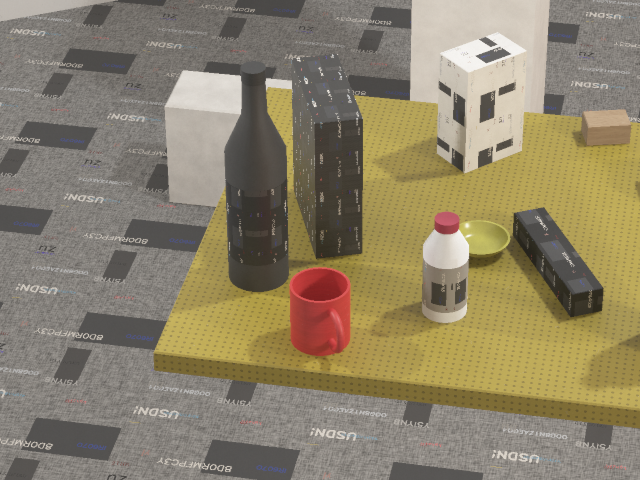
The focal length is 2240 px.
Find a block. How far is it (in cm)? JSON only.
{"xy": [606, 127], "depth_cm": 305.3}
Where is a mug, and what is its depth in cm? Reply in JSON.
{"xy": [320, 311], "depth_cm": 264.5}
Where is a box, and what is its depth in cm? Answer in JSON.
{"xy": [558, 262], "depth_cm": 277.8}
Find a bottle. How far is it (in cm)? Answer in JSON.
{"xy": [256, 191], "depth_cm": 270.6}
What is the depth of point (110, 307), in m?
4.331
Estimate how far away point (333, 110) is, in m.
2.759
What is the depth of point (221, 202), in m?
2.959
